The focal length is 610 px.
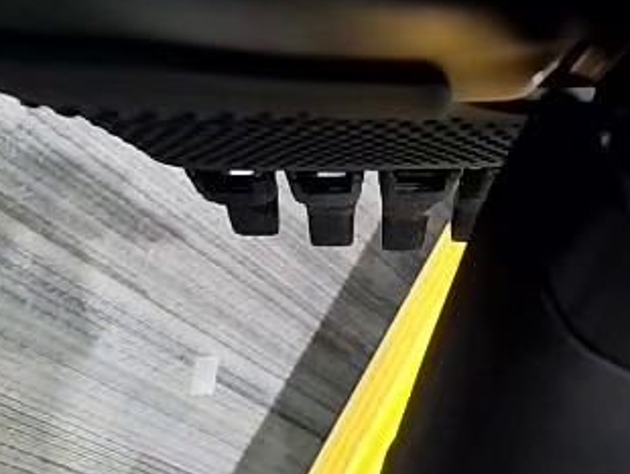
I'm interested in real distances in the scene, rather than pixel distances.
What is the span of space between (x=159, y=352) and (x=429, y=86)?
1.920ft

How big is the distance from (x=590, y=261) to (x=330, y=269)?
2.146ft

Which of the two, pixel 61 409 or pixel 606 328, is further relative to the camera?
pixel 61 409

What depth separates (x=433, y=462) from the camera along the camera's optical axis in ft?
0.257

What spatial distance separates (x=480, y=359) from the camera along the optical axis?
71 millimetres

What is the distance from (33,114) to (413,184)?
1.570 feet

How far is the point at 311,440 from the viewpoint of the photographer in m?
0.707

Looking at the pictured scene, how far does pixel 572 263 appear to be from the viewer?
6.2 centimetres

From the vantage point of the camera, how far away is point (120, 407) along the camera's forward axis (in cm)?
59.0

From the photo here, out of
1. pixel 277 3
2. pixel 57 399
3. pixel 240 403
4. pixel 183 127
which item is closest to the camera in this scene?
pixel 277 3

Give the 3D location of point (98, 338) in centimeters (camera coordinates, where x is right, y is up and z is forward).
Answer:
(-19.7, -9.4, 57.9)

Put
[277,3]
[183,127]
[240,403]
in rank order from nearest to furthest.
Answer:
1. [277,3]
2. [183,127]
3. [240,403]

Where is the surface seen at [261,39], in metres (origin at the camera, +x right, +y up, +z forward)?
(-0.004, 0.017, 0.054)

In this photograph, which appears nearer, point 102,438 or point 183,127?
point 183,127

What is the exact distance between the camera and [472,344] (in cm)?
7.3

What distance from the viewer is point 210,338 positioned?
0.636 metres

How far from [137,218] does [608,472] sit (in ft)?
1.859

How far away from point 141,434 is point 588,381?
0.600 metres

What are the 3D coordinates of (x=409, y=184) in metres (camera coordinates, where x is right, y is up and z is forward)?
(0.024, 0.014, 0.155)

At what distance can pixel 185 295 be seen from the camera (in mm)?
621

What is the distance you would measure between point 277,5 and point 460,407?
0.166 ft

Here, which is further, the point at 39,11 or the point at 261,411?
the point at 261,411

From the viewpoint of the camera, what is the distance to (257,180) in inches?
7.13
